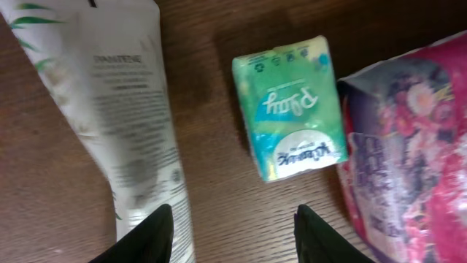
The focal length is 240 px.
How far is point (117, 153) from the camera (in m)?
0.108
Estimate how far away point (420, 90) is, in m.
0.101
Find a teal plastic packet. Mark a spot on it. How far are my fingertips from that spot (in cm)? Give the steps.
Where the fingertips would meet: at (230, 217), depth ≈ 9.5 cm
Teal plastic packet: at (284, 75), depth ≈ 12.7 cm
Ahead = object depth - fingertip depth = 12.7 - 9.5 = 3.2 cm
Right of the fingertips ≈ 2.9 cm
Down from the fingertips ≈ -6.4 cm
Straight-line distance = sqrt(ahead^2 + right^2 + down^2) = sqrt(3.2^2 + 2.9^2 + (-6.4)^2) = 7.7 cm
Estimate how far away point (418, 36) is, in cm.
16.4
